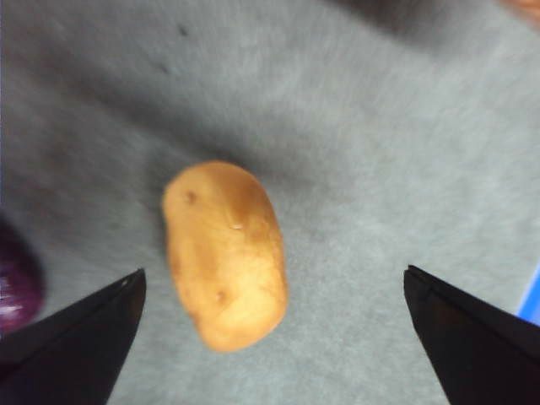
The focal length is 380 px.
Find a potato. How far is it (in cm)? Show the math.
Location: (226, 252)
Edge pixels: (200, 164), (251, 343)
Span in pixels = √((251 - 200)² + (343 - 164)²) = 186 px
Real span ≈ 9.1 cm
Distance from the camera = focal length · real span / span in pixels = 380 · 9.1 / 186 = 18.6 cm
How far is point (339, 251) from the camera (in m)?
0.226
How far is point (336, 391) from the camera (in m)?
0.229
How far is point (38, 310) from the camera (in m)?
0.211
